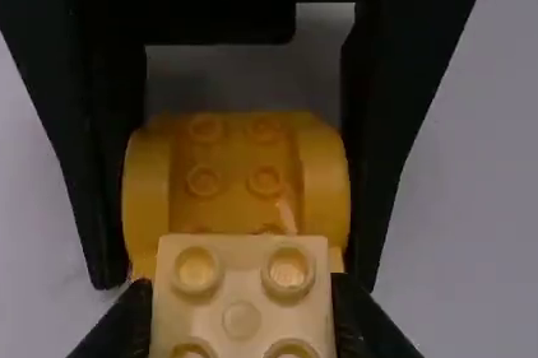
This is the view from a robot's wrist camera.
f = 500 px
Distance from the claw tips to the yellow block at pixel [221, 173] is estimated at 33 millimeters.
